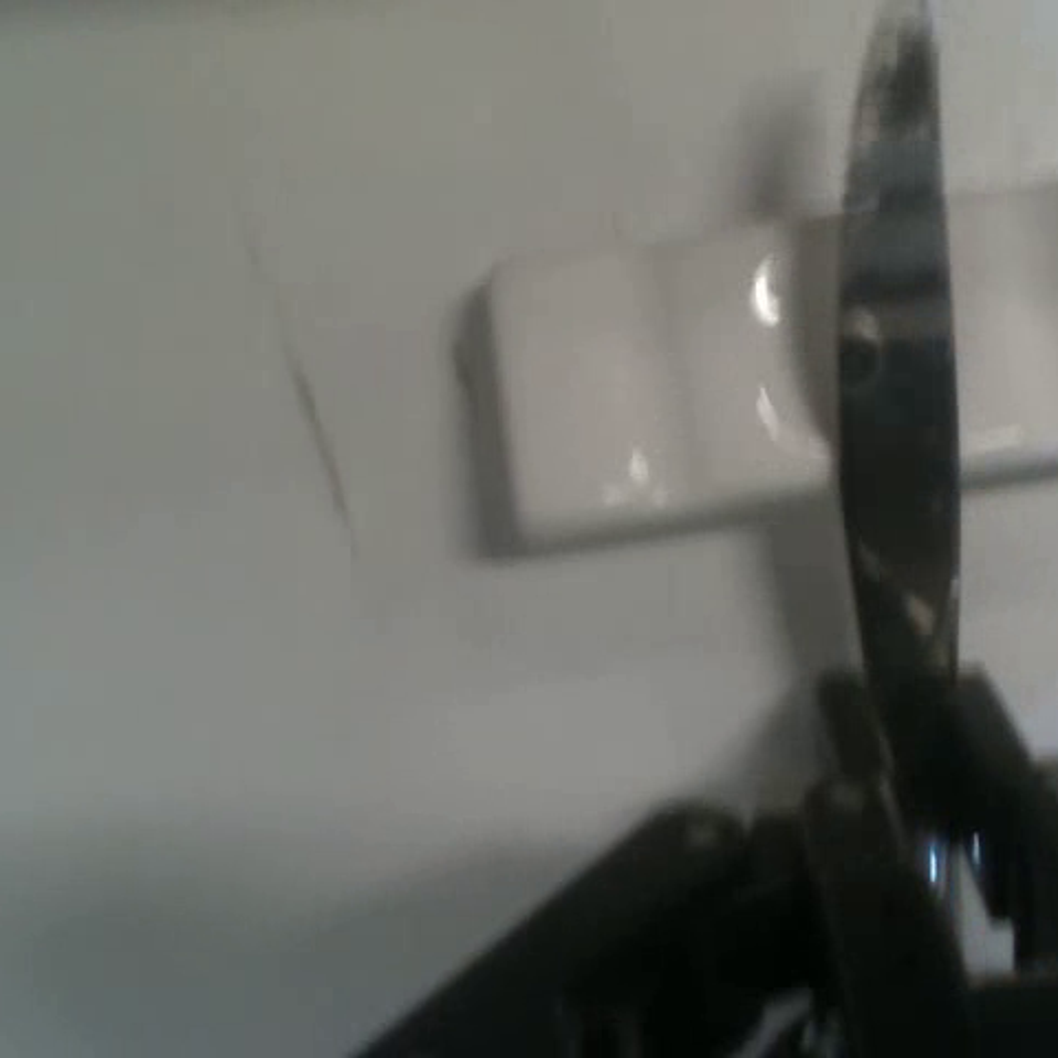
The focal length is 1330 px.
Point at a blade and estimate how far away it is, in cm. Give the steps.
Pixel: (900, 486)
Endpoints: (838, 356), (952, 353)
Size in the image = sqrt((952 - 838)^2 + (356 - 353)^2) = 114 px
Actual size: about 1.5 cm
Depth = focal length * actual size / size in the image = 1330 * 1.5 / 114 = 17.5 cm
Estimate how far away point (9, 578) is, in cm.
20.6
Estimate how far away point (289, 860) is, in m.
0.206
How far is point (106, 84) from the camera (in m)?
0.210
